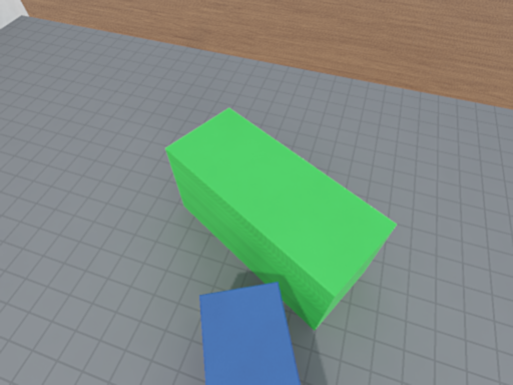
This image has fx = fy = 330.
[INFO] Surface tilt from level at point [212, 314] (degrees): 0
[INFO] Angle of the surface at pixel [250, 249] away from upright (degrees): 0
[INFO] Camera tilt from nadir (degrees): 36
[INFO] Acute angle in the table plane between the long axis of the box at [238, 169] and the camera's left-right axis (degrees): 45
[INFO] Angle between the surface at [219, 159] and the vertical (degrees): 90
